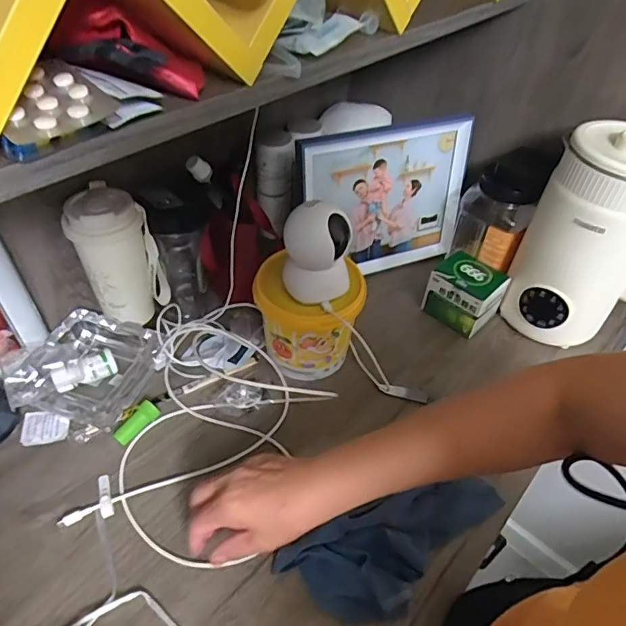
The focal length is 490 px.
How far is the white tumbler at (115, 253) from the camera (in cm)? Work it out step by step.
Endpoints: (84, 189), (148, 321)
True span ≈ 18.7 cm
Apparent span = √((148 - 84)² + (321 - 189)²) = 147 px
Depth = focal length · true span / apparent span = 490 · 18.7 / 147 = 62.3 cm
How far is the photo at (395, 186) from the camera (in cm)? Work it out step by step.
Endpoints: (294, 195), (460, 195)
True span ≈ 25.2 cm
Apparent span = 460 - 294 = 166 px
Depth = focal length · true span / apparent span = 490 · 25.2 / 166 = 74.4 cm
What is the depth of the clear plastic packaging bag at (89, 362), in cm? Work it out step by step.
Endpoints: (27, 353), (147, 385)
True span ≈ 15.4 cm
Apparent span = √((147 - 27)² + (385 - 353)²) = 124 px
Depth = focal length · true span / apparent span = 490 · 15.4 / 124 = 60.9 cm
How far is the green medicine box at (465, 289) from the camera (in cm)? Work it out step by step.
Endpoints: (429, 276), (496, 312)
True span ≈ 11.2 cm
Apparent span = √((496 - 429)² + (312 - 276)²) = 76 px
Depth = focal length · true span / apparent span = 490 · 11.2 / 76 = 72.2 cm
